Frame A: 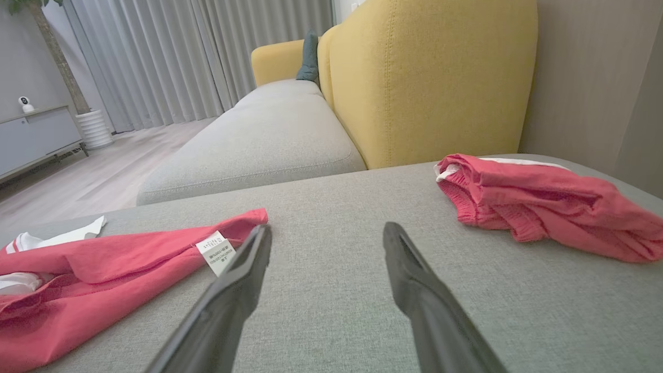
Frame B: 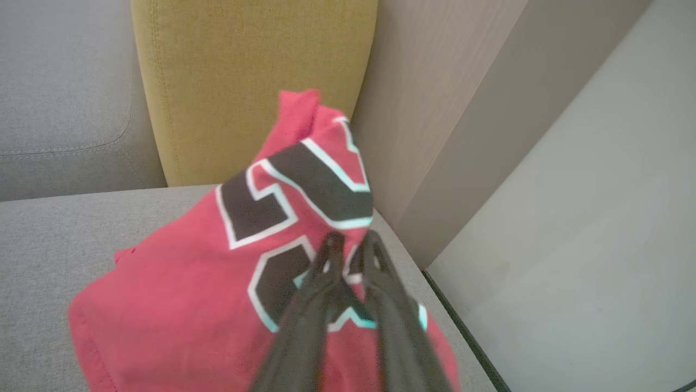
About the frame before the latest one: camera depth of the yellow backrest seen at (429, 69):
0.518 m
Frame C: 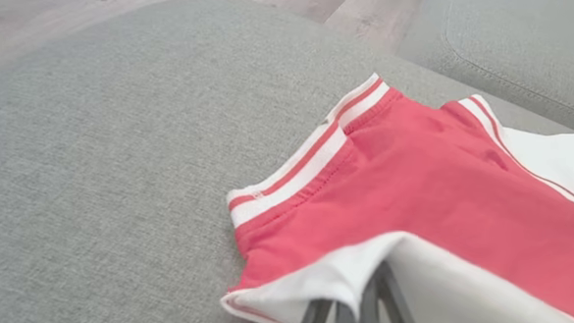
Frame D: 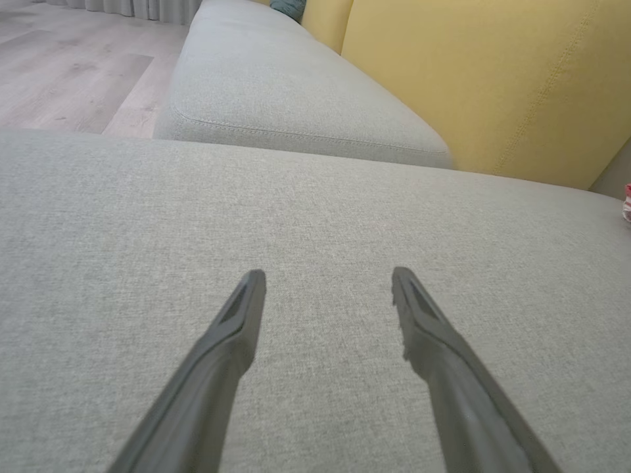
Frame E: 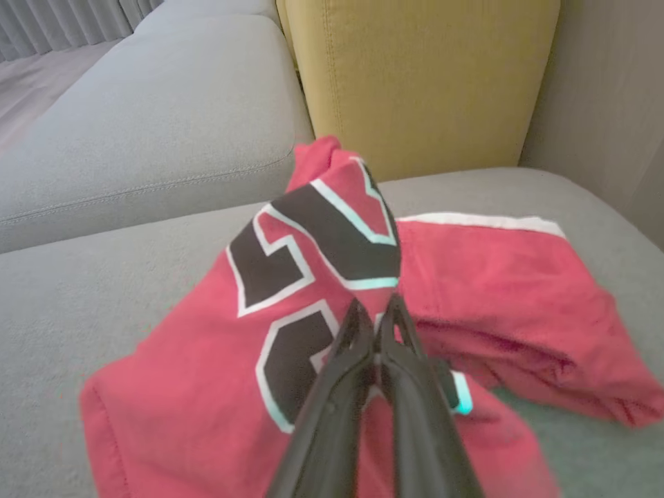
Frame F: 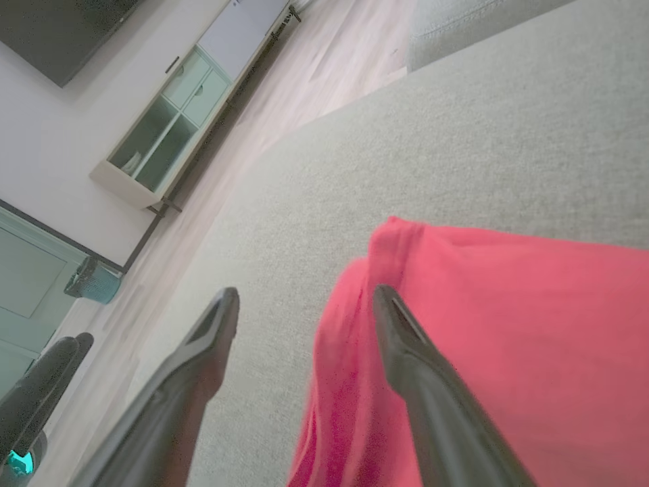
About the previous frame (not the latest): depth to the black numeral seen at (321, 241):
0.096 m
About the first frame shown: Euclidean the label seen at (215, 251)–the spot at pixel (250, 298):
0.187 m
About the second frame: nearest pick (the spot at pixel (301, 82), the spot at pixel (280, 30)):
the spot at pixel (280, 30)
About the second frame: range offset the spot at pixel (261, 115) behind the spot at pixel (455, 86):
0.056 m
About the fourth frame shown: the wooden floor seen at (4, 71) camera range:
1.369 m
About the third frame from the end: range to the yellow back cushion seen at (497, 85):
0.607 m
